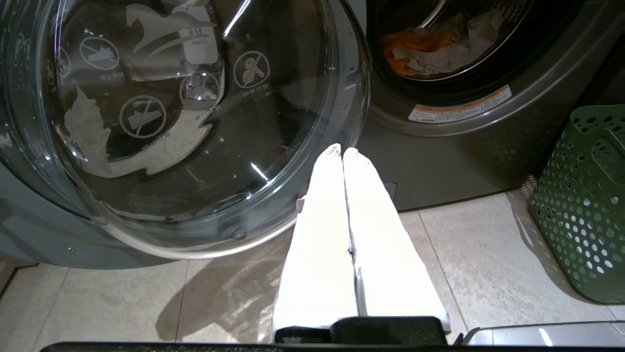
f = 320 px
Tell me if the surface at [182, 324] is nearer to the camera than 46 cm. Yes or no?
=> No
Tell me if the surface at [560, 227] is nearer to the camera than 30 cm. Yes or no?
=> No
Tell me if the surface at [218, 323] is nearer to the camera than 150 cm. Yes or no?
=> Yes
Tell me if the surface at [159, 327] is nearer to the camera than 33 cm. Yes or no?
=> No
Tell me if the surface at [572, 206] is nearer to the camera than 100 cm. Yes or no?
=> Yes
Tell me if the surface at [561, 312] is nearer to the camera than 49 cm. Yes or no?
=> No
